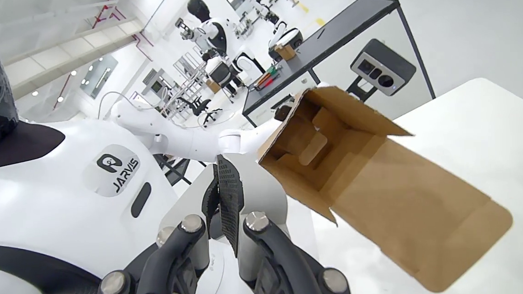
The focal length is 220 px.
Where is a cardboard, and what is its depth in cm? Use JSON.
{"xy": [332, 155], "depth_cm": 23.0}
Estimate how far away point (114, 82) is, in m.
6.075
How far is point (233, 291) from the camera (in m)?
0.482
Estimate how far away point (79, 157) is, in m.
0.312
